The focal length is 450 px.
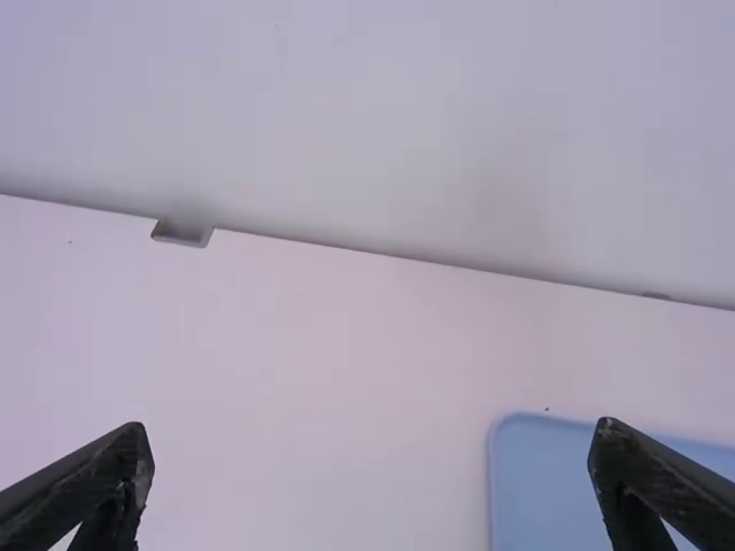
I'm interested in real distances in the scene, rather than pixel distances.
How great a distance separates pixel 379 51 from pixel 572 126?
184mm

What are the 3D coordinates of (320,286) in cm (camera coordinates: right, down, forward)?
(-5.2, 0.6, 49.1)

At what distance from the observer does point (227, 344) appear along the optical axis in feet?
1.429

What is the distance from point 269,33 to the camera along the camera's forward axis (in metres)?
0.366

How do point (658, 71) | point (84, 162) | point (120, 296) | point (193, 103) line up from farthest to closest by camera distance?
1. point (84, 162)
2. point (120, 296)
3. point (193, 103)
4. point (658, 71)

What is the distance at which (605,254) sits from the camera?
51.8cm

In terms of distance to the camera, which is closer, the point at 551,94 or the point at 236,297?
the point at 551,94

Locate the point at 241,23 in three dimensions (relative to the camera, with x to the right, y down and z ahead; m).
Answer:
(-0.103, -0.209, 0.362)

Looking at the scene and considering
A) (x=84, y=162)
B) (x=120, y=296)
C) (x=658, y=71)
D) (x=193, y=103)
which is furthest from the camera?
(x=84, y=162)

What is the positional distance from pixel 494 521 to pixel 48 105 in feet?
1.865

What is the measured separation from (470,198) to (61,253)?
440 millimetres

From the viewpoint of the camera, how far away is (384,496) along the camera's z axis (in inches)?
14.58

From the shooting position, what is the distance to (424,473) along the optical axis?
0.385m

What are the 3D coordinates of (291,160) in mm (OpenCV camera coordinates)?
(-80, -125, 465)

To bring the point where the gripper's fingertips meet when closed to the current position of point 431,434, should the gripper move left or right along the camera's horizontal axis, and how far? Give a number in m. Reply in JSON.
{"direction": "right", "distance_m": 0.056}

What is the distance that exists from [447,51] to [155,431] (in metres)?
0.398

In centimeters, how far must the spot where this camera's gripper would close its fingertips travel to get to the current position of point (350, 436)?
31.9

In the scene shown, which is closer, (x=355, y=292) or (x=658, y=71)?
(x=658, y=71)

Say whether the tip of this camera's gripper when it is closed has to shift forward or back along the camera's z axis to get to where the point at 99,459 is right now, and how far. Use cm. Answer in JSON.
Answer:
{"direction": "back", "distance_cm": 1.7}

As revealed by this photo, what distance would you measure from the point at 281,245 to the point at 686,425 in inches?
18.12

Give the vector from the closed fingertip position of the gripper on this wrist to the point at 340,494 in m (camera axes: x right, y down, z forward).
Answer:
(-0.024, 0.140, 0.272)

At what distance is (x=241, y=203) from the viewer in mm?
520

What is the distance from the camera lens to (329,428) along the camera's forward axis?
1.307ft

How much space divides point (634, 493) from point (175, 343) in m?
0.421

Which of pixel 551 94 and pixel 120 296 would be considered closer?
pixel 551 94

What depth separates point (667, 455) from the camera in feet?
0.241

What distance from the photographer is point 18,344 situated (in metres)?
0.410
